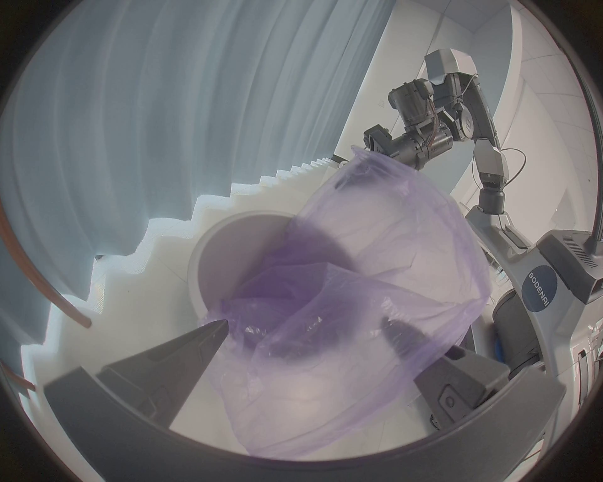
Input: Estimate the depth separation of point column 442, row 166 relative to point column 249, row 229.
Output: 85.9 centimetres.
Input: what depth is point column 296, row 97 at
Output: 64.6 centimetres.
Input: Can you estimate how far point column 249, row 229 is from point column 258, row 223?
Output: 1.7 centimetres.
Input: depth from camera for point column 258, row 223
Output: 25.9 centimetres.
